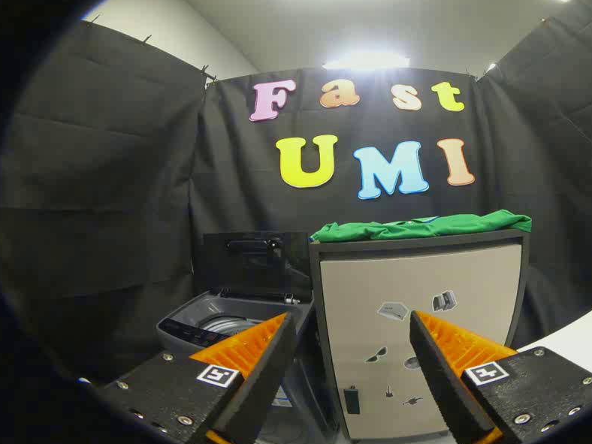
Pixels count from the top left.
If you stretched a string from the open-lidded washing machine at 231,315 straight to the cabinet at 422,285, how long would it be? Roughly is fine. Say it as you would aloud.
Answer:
Twenty-four inches
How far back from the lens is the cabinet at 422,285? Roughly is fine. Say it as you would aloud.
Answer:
Thirteen inches
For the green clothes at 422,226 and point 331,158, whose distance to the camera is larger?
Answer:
Point 331,158
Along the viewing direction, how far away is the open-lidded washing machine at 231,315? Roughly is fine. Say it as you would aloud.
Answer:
Twenty-eight inches
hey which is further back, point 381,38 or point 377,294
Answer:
Point 381,38
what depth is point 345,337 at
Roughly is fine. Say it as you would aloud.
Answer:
Fifteen inches
